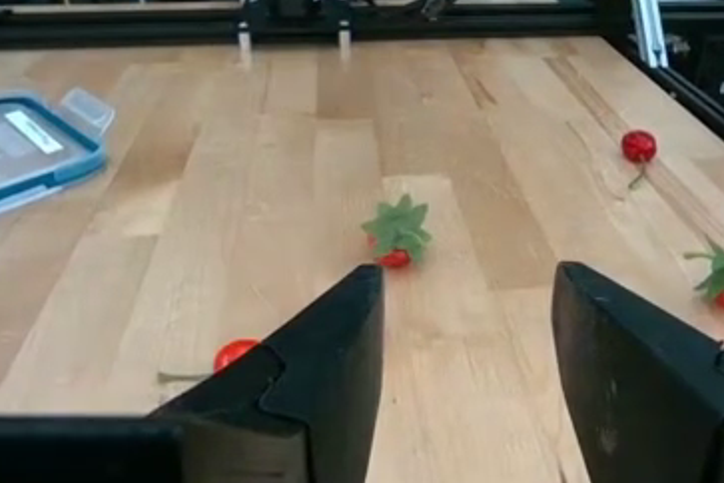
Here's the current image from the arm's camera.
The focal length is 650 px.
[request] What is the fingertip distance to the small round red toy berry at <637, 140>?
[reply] 16.2in
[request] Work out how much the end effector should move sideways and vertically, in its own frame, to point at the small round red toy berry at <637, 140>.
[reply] right 6.2in, then down 3.1in
